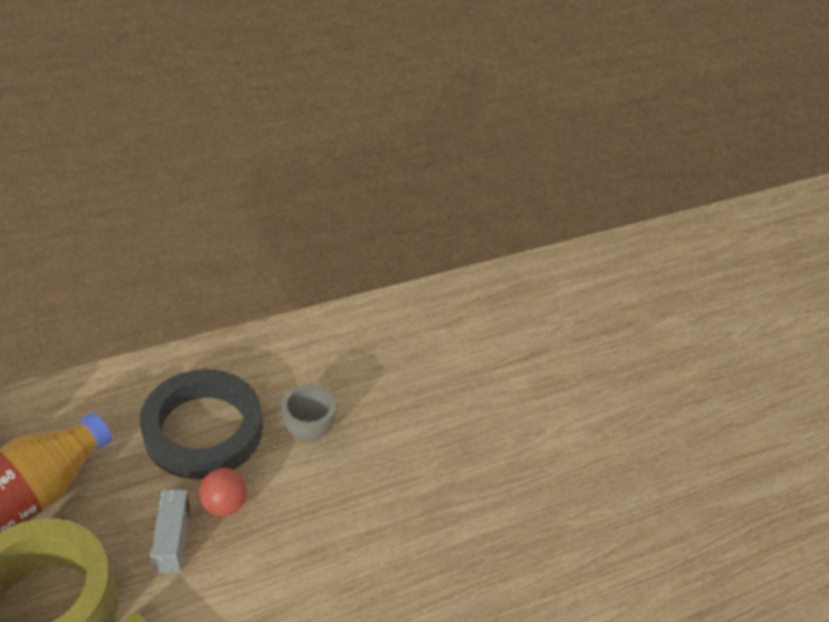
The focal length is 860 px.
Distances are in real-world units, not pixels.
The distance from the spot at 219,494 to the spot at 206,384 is 0.133 m.
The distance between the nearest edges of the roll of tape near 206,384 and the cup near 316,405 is 0.018 m.
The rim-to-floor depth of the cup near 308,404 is 0.033 m.
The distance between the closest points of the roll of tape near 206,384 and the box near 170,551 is 0.028 m.
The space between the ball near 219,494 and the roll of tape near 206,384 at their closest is 0.011 m.
